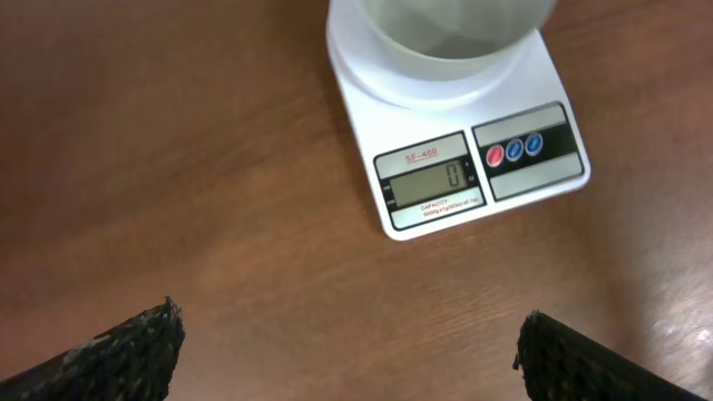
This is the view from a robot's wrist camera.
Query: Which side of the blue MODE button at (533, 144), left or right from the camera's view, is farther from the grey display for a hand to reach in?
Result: right
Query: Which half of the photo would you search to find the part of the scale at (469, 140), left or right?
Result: right
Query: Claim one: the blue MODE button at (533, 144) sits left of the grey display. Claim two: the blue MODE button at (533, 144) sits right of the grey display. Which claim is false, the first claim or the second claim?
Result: the first claim
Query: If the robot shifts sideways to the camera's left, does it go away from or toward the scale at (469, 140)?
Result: away from
